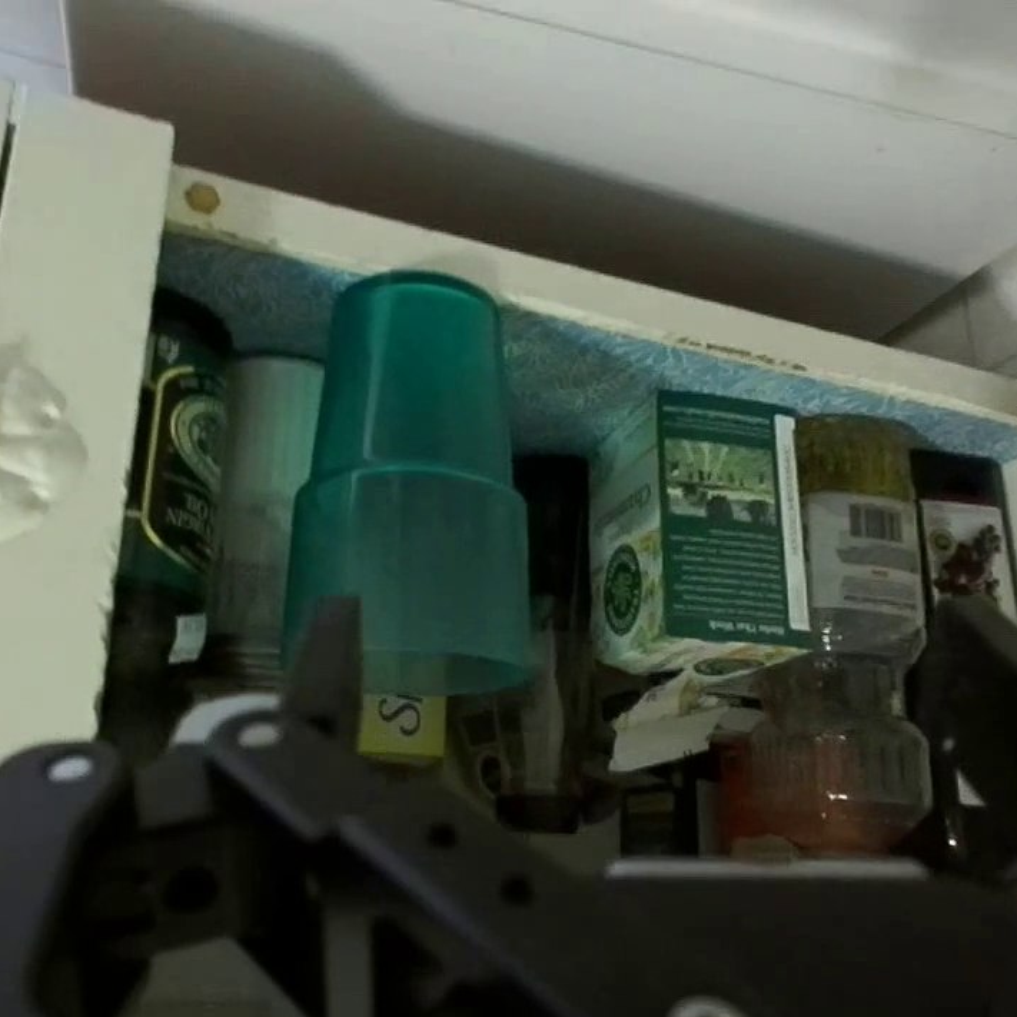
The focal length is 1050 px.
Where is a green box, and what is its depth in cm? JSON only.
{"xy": [695, 491], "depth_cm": 45.0}
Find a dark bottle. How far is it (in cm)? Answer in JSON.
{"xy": [175, 481], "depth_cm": 37.0}
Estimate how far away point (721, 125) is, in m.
0.442
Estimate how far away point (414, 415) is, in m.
0.353
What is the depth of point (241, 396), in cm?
42.9
